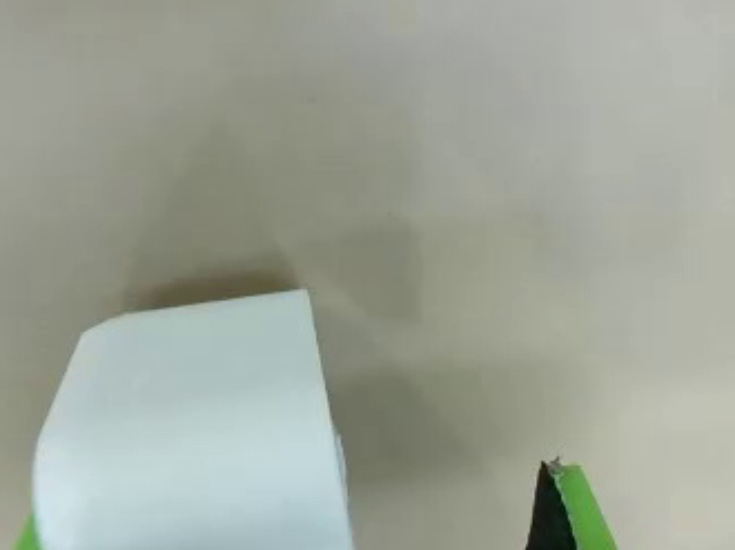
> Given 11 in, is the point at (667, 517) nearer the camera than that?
yes
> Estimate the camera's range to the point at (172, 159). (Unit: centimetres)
16.6 cm
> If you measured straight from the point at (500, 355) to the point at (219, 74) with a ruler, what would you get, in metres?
0.092 m
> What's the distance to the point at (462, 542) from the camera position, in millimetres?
212 mm
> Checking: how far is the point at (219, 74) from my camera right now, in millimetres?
161 mm
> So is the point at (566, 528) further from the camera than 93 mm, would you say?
yes
